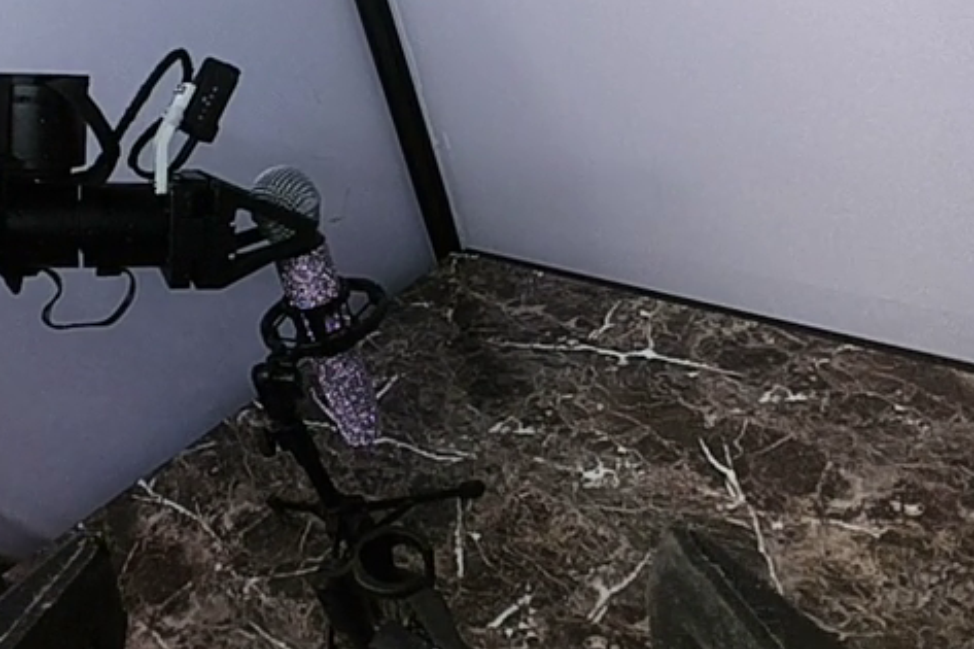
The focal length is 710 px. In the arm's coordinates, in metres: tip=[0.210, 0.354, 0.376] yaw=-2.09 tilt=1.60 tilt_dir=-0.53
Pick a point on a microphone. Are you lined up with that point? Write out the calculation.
Microphone: pixel (316, 283)
Where the gripper would land if lowered straight down: below the image
Offset right in the image ≈ -0.090 m
Offset up in the image ≈ 0.375 m
Image right, in the arm's axes = (cos(yaw), sin(yaw)) = (cos(-2.09), sin(-2.09)) = (-0.496, -0.868)
Image up, in the arm's axes = (-sin(yaw), cos(yaw)) = (0.868, -0.496)
Move = offset right * image right + offset up * image up = -0.090 * (-0.496, -0.868) + 0.375 * (0.868, -0.496) = (0.370, -0.108) m
Goal = tip + move = (0.210, 0.354) + (0.370, -0.108) = (0.580, 0.246) m
Distance to move = sqrt(0.370^2 + (-0.108)^2) = 0.385 m
Lined up (within 0.02 m)? 0.385 >= 0.02, so no
